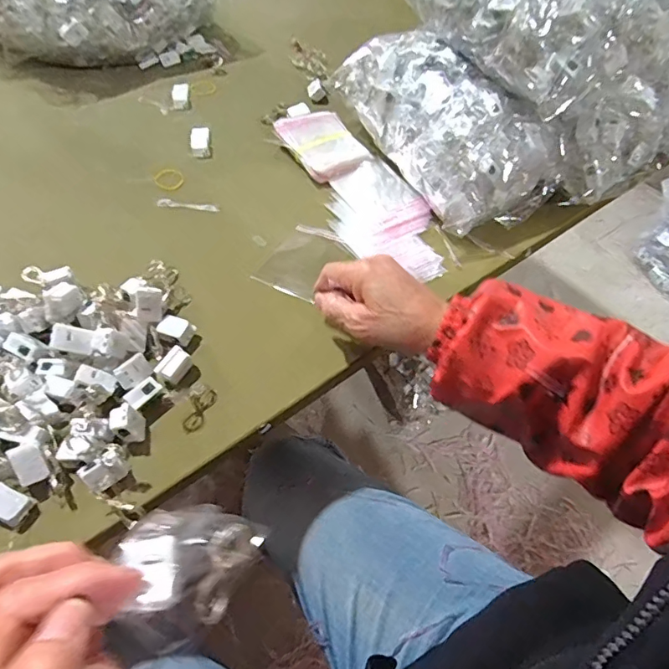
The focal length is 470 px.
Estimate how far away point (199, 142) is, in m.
0.56
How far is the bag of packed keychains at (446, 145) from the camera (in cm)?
51.8
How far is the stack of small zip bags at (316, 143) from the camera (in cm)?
56.3
